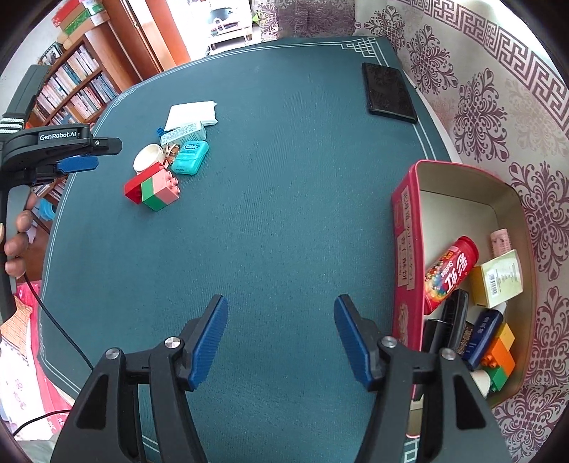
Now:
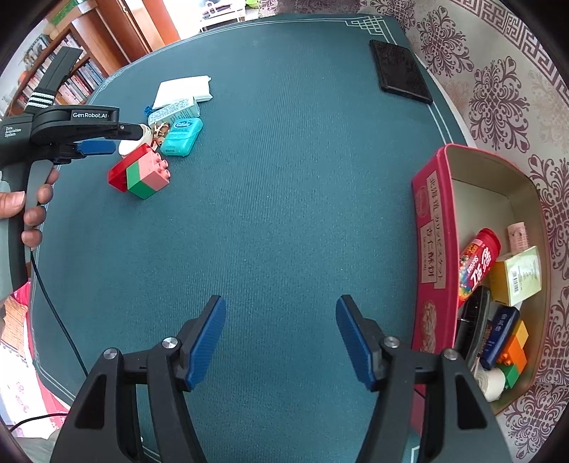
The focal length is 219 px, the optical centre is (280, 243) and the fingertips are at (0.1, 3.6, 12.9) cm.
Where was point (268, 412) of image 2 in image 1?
[260, 404]
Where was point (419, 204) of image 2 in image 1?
[396, 217]
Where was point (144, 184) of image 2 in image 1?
[157, 198]
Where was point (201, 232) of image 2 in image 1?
[205, 241]
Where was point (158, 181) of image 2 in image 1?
[168, 196]
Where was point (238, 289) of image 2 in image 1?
[234, 291]
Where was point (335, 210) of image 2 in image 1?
[320, 223]
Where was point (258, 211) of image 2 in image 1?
[254, 224]
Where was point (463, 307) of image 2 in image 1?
[441, 309]
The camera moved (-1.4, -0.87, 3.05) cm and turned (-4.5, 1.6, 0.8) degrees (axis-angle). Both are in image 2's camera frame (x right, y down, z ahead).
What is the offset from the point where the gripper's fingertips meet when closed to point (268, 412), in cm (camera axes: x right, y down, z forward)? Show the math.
Same point in image 1: (260, 404)
Lens distortion: too large to triangulate
Estimated depth ≈ 15.1 cm
Right of the camera ≈ -1.1 cm
Down from the camera ≈ 14.9 cm
From the fingertips = (right, down, depth) - fingertips = (-1.1, 14.9, 15.1) - (0.1, 3.6, 12.9) = (-1.2, 11.3, 2.2) cm
Would closing now pinch that exact spot? no
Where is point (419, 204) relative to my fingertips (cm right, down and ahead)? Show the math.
Same point in image 1: (396, 217)
Lens distortion: too large to triangulate
Estimated depth ≈ 16.5 cm
Right of the camera ≈ 12.4 cm
Down from the camera ≈ -3.4 cm
From the fingertips = (right, down, depth) - fingertips = (12.4, -3.4, 16.5) - (0.1, 3.6, 12.9) = (12.3, -7.0, 3.6) cm
Would closing now pinch that exact spot? no
